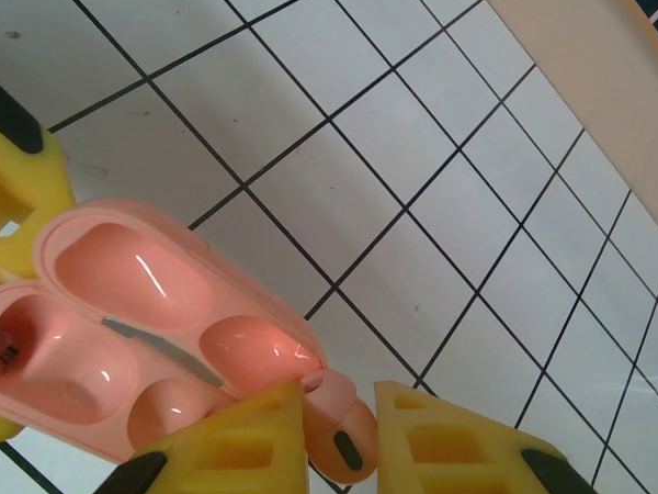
the salmon-pink earbud near (x=345, y=439) observed depth (cm) = 8.1
the spot at pixel (x=554, y=279) or the spot at pixel (x=120, y=81) in front = spot at pixel (x=120, y=81)
camera depth of the spot at pixel (x=508, y=49) (cm) = 50.1
distance from the salmon-pink earbud near (x=345, y=439) to the spot at pixel (x=502, y=42) (cm) = 53.8
the spot at pixel (x=441, y=233) distance from viewpoint (cm) = 38.5
measured depth of the spot at pixel (x=396, y=274) (cm) = 35.3
camera range to the spot at pixel (x=502, y=42) (cm) = 49.9
